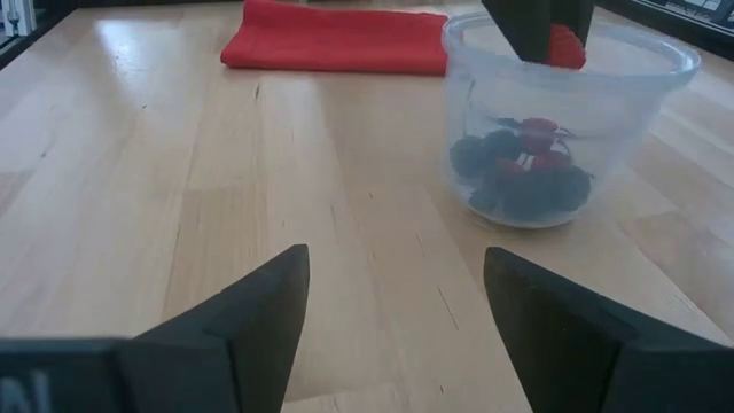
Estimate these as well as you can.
1. Tell me the distance between the camera and the berry located at (564, 46). Use inches.
Approximately 7.5 inches.
2. Is it the point at (302, 115) or the point at (130, 203) that's farther from the camera?
I think the point at (302, 115).
3. Which of the two, the point at (301, 291) or the point at (134, 156), is further from the camera?
The point at (134, 156) is farther.
4. Which sits further from the lens, the point at (538, 202) or the point at (618, 209)?
The point at (618, 209) is deeper.
5. What's the depth of the point at (6, 134) in this frame? Use inches.
Depth: 10.7 inches.
6. How far is the point at (538, 202) from the berry located at (564, 46)? Use inches.
I get 3.3 inches.
